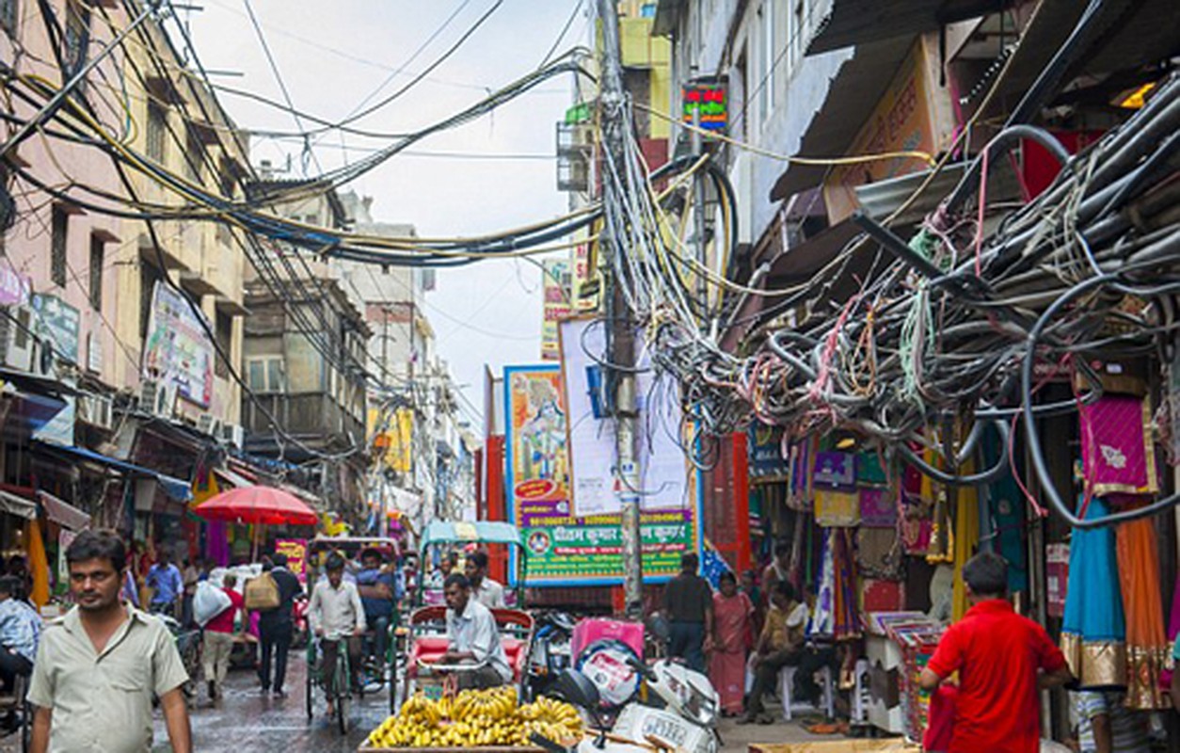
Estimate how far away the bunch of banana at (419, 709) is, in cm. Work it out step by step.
Endpoints: (395, 716), (443, 716)
Actual size ~ 31.7 cm
Size in pixels = 443 - 395 = 48 px
Focal length ~ 1420 px
Distance = focal length * actual size / size in pixels = 1420 * 31.7 / 48 = 937.8 cm
